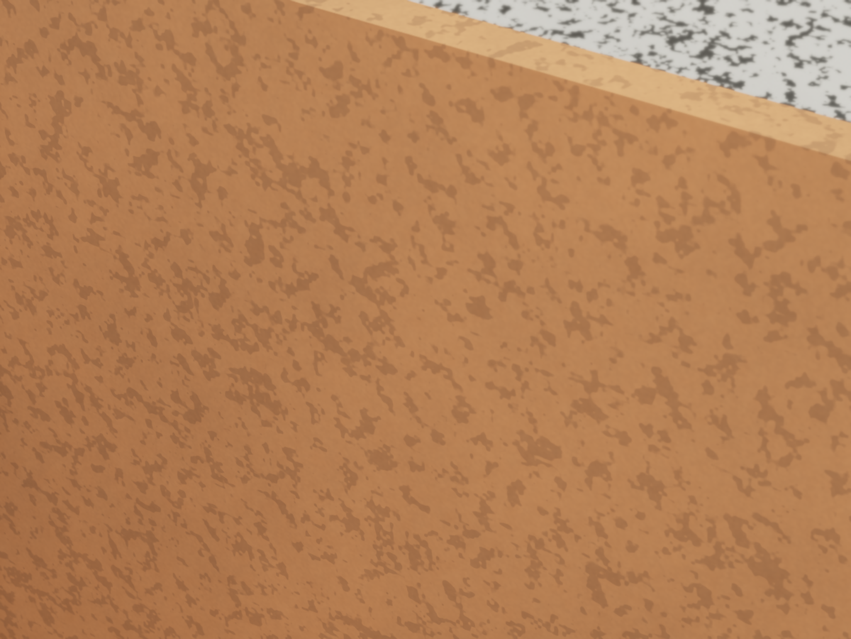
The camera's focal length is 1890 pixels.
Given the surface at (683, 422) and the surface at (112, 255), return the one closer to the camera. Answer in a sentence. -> The surface at (683, 422) sits closer.
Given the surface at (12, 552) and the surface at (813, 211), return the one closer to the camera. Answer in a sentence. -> The surface at (813, 211) sits closer.
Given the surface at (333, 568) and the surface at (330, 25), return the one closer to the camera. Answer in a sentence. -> The surface at (330, 25) sits closer.
